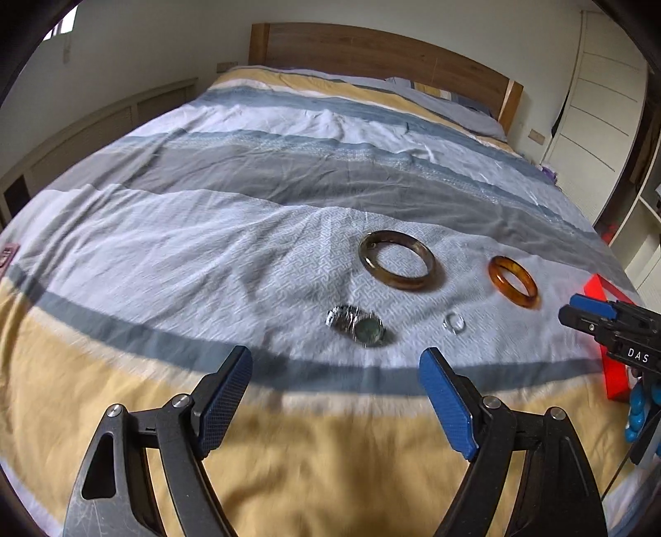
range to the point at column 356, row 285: 8.1 inches
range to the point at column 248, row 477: 3.9 inches
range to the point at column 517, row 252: 11.7 inches
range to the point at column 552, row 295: 9.9 inches
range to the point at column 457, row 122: 42.8 inches
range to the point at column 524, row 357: 7.0 inches
